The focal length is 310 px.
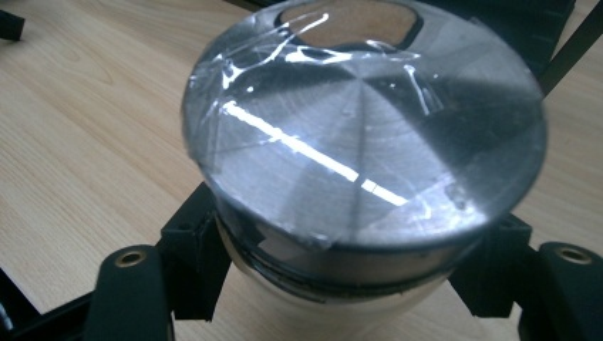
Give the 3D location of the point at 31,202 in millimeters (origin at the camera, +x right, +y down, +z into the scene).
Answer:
(-161, 19, 184)

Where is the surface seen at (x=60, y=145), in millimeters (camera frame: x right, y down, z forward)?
(-164, -17, 209)

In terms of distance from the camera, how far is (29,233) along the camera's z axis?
0.565 ft

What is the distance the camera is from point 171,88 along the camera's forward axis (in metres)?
0.243

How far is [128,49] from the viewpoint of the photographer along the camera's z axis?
27.3 centimetres

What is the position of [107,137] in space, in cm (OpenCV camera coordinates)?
(-13.5, -2.3, 21.4)

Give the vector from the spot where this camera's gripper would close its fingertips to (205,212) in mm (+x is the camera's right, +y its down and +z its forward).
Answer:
(-33, 4, -34)

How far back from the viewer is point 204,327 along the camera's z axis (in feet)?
0.474

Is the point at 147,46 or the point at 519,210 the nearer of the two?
the point at 519,210

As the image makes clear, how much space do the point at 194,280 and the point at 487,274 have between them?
0.068 m

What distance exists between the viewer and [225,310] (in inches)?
5.87

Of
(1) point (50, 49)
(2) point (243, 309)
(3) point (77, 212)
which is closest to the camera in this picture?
(2) point (243, 309)

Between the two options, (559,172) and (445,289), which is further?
(559,172)

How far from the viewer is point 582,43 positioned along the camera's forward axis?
165 mm

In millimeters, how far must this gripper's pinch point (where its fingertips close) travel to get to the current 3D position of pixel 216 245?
46

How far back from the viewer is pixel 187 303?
73mm

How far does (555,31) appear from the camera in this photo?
26.5 cm

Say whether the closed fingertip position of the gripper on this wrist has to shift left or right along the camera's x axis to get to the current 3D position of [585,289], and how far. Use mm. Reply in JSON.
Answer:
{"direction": "right", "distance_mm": 42}

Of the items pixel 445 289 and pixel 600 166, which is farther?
pixel 600 166

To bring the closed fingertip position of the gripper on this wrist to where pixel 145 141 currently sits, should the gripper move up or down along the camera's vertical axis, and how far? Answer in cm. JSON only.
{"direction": "up", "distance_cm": 2.7}

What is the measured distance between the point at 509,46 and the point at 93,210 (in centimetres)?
33.0

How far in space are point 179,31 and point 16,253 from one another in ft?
0.709

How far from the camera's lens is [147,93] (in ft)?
0.789

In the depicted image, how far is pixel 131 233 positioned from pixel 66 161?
0.254 feet

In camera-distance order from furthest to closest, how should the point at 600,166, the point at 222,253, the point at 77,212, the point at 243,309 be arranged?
the point at 600,166
the point at 77,212
the point at 243,309
the point at 222,253

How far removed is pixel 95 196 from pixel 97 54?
0.153 meters

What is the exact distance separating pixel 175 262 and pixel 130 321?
0.070 feet
